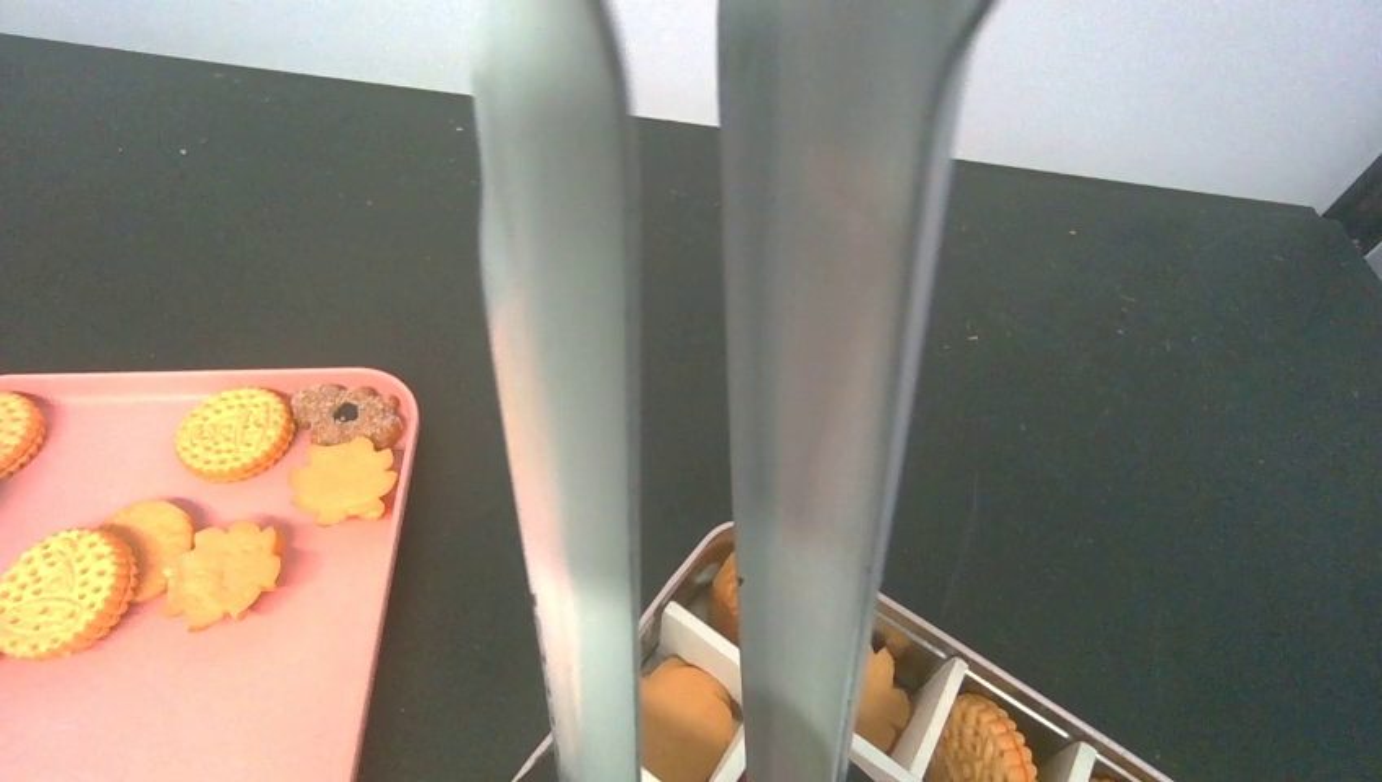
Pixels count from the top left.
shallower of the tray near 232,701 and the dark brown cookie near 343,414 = tray
